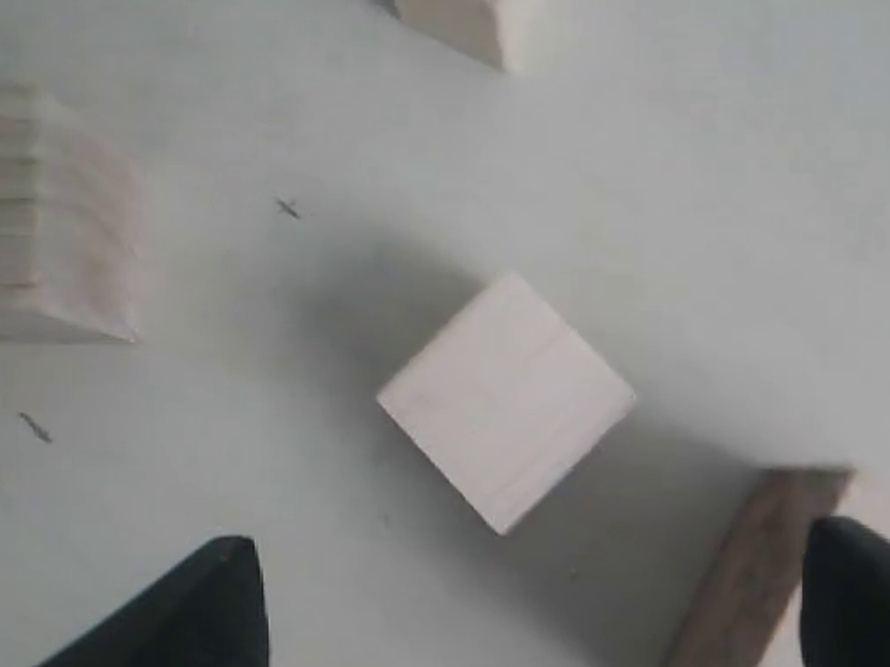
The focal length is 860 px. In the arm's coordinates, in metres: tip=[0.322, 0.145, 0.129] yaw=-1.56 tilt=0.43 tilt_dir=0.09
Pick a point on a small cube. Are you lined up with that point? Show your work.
Small cube: at (508, 397)
Going straight down, the gripper lands at: (531, 508)
Gap right in the image ≈ -0.007 m
Gap up in the image ≈ 0.029 m
Image right, in the arm's axes = (cos(yaw), sin(yaw)) = (cos(-1.56), sin(-1.56)) = (0.011, -1.000)
Image up, in the arm's axes = (-sin(yaw), cos(yaw)) = (1.000, 0.011)
Move = gap right · image right + gap up · image up = -0.007 · (0.011, -1.000) + 0.029 · (1.000, 0.011) = (0.029, 0.007) m
Target = tip + move = (0.322, 0.145) + (0.029, 0.007) = (0.351, 0.152) m
Distance to move = √(0.029² + 0.007²) = 0.030 m
Lined up (within 0.02 m)? 0.030 ≥ 0.02, so no
